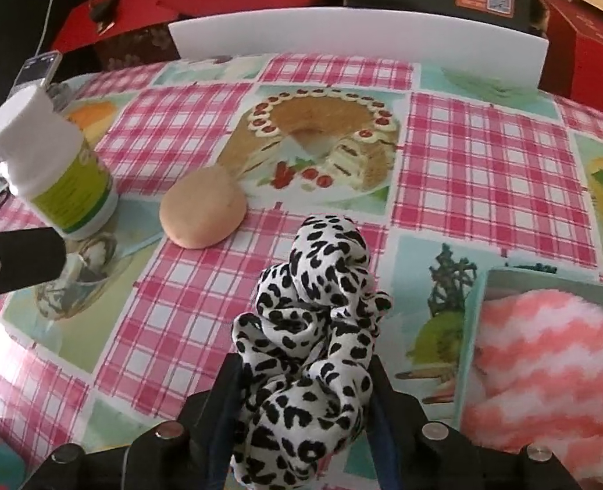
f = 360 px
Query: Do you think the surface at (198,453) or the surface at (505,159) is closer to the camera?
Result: surface at (198,453)
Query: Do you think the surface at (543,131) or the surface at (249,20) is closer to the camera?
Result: surface at (543,131)
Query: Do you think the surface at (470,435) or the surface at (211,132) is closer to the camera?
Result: surface at (470,435)
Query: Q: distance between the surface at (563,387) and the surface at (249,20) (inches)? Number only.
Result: 15.0
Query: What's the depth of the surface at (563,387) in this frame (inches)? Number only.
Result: 3.4
